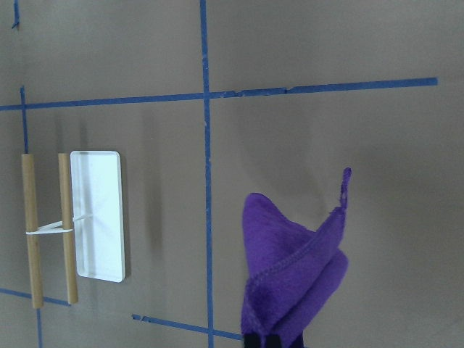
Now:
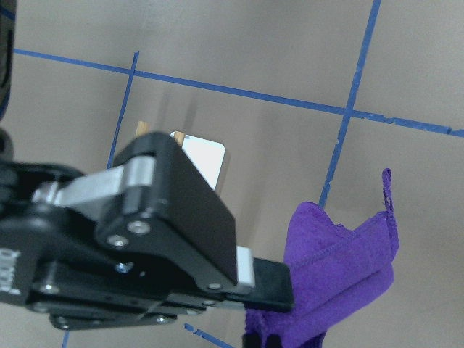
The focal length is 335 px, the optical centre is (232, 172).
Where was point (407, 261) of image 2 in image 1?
[284, 209]
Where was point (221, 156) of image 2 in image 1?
[118, 163]
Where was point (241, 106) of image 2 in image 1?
[122, 113]
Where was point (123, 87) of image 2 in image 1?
[20, 122]
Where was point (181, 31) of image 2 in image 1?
[53, 58]
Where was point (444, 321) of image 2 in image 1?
hidden
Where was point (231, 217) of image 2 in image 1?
moved
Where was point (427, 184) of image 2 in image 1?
[282, 140]
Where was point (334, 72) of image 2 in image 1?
[187, 63]
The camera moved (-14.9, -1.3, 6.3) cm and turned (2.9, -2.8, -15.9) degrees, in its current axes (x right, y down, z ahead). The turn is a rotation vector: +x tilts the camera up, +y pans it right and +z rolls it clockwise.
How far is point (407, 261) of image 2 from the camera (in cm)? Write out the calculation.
Same point in image 1: (284, 209)
Lens distortion: small
Without the rotation = (284, 209) rotated by (-2.9, 2.8, 15.9) degrees = (286, 242)
Parallax in x = 286 - 407 = -121 px
Pixels from centre = 286 - 232 = 54 px
Depth = (focal length · move right - pixels from centre · move ahead) / parallax = (335 · (-14.9) - 54 · 6.3) / (-121) = (-4991.5 - 340.2) / (-121) = -5331.7 / (-121) = 44.1 cm
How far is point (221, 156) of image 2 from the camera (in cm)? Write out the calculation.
Same point in image 1: (118, 163)
Lens distortion: small
Without the rotation = (118, 163) rotated by (-2.9, 2.8, 15.9) degrees = (140, 152)
Parallax in x = 140 - 221 = -81 px
Pixels from centre = 140 - 232 = -92 px
Depth = (focal length · move right - pixels from centre · move ahead) / parallax = (335 · (-14.9) - (-92) · 6.3) / (-81) = (-4991.5 - (-579.6)) / (-81) = -4411.9 / (-81) = 54.5 cm
